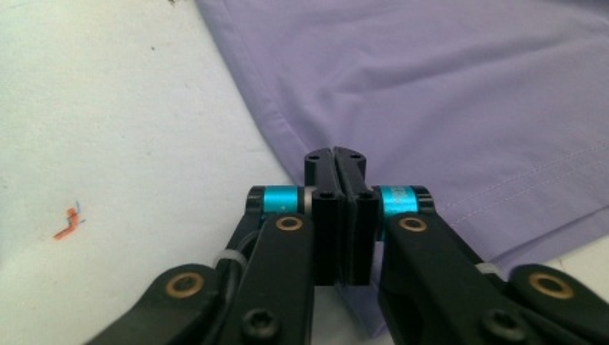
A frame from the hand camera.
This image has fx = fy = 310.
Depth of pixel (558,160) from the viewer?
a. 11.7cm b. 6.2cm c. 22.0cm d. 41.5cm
a.
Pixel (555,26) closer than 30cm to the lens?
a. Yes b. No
a.
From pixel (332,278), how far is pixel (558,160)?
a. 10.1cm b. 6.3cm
a.
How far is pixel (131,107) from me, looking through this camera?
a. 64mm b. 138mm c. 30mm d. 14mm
b.
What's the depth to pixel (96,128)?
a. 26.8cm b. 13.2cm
b.
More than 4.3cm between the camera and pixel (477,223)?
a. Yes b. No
a.
